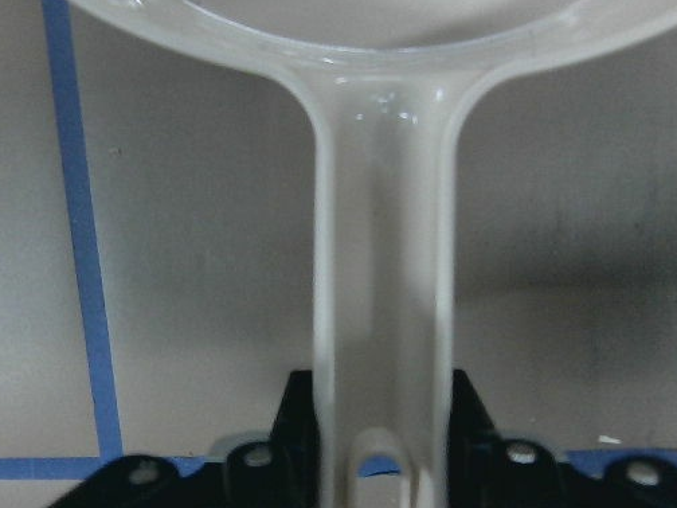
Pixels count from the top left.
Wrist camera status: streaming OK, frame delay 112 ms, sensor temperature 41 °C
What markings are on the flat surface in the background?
Straight blue lines mark the surface and meet at a corner on the left.

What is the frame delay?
112 ms

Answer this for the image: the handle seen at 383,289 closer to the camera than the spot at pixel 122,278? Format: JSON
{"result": true}

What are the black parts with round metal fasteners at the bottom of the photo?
They are parts of the gripper.

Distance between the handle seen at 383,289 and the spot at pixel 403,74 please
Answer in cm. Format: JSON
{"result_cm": 5.3}

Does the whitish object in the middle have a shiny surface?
Yes, light reflects off its glossy surface.

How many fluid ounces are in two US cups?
Two US cups equal 16 US fluid ounces.

